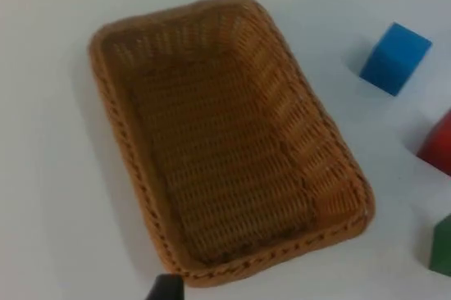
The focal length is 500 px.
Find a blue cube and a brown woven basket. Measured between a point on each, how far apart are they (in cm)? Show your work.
Blue cube: at (400, 49), depth: about 54.4 cm
Brown woven basket: at (249, 183), depth: about 50.0 cm
Difference in the image plane: about 21.9 cm
Depth difference = 54.4 - 50.0 = 4.4 cm
Total distance = sqrt(difference in the image plane^2 + depth difference^2) = sqrt(21.9^2 + 4.4^2) = 22.3 cm
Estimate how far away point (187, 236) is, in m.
0.470
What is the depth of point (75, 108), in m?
0.544
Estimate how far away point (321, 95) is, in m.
0.572
